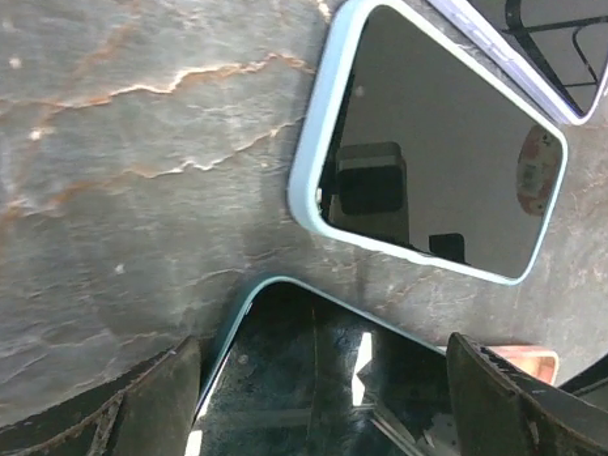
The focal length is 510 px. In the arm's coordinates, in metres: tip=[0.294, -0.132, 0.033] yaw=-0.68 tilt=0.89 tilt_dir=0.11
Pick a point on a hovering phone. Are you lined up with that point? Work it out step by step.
Hovering phone: at (424, 165)
Where the gripper would land if lowered straight down: (288, 333)
Offset right in the image ~ 0.058 m
Offset up in the image ~ 0.049 m
Image right, in the arm's axes = (cos(yaw), sin(yaw)) = (cos(-0.68), sin(-0.68)) = (0.778, -0.629)
Image up, in the arm's axes = (-sin(yaw), cos(yaw)) = (0.629, 0.778)
Move = offset right * image right + offset up * image up = 0.058 * (0.778, -0.629) + 0.049 * (0.629, 0.778) = (0.076, 0.002) m
Target = tip + move = (0.294, -0.132) + (0.076, 0.002) = (0.370, -0.130) m
Length of the move = sqrt(0.076**2 + 0.002**2) = 0.076 m
Lined up (within 0.02 m)? 0.076 >= 0.02, so no
